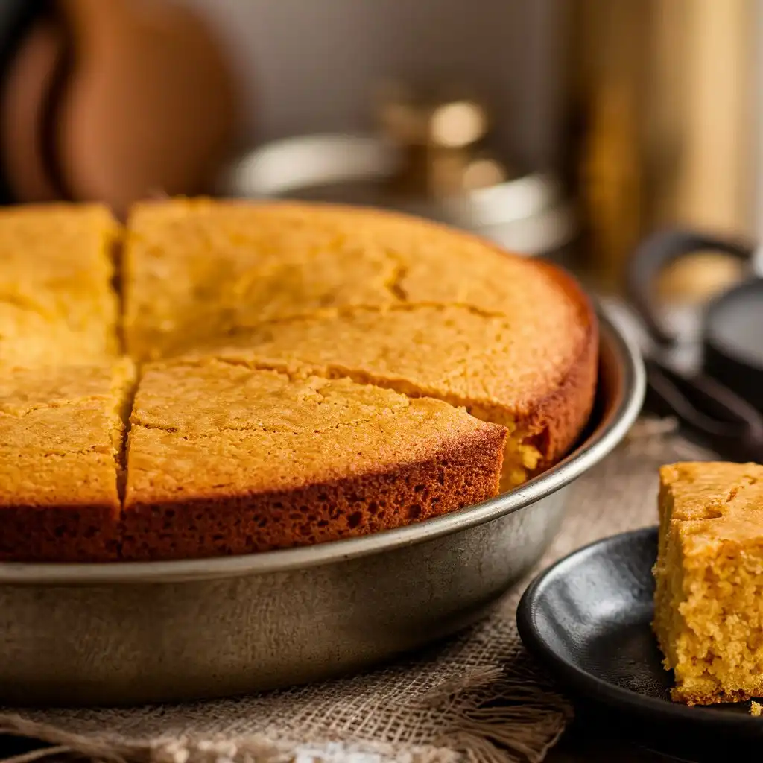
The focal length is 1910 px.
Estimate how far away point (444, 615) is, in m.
0.43
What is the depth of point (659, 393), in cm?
53.3
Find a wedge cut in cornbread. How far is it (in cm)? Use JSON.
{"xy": [289, 459], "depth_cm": 40.9}
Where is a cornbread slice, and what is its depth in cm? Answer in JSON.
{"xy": [314, 272], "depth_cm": 49.8}
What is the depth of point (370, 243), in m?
0.52
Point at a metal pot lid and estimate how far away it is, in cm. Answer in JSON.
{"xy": [371, 176], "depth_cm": 81.9}
